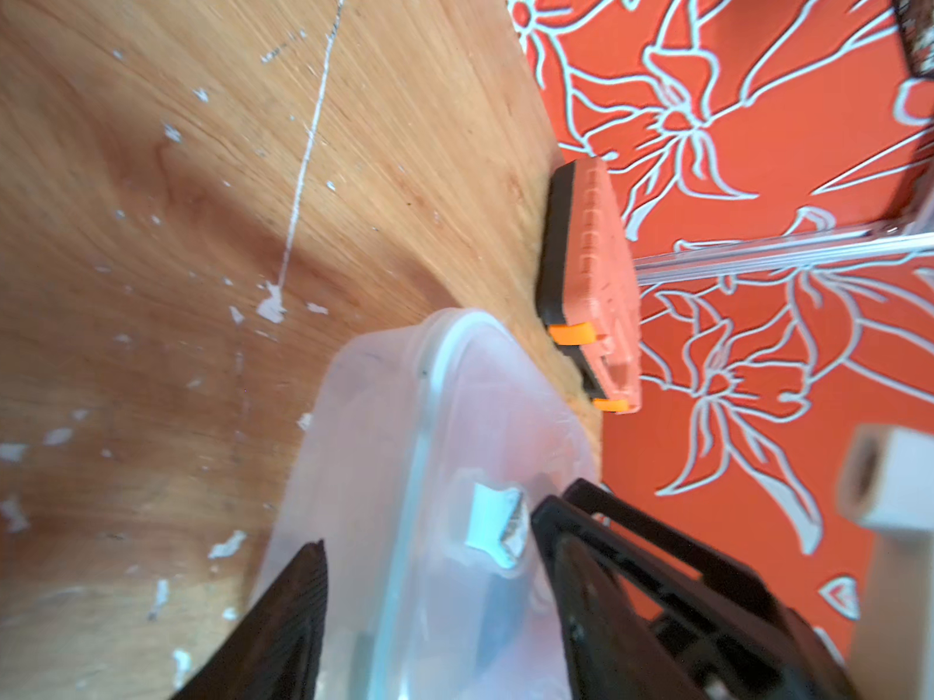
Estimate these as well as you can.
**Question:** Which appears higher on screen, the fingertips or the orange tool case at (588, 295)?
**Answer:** The orange tool case at (588, 295).

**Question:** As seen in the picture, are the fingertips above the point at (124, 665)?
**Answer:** Yes.

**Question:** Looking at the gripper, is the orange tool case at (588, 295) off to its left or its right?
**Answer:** Right.

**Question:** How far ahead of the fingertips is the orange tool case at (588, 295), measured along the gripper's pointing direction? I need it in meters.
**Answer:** 0.266 m.

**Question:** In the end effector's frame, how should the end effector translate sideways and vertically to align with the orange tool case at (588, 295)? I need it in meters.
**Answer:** 0.135 m to the right; 0.038 m down.

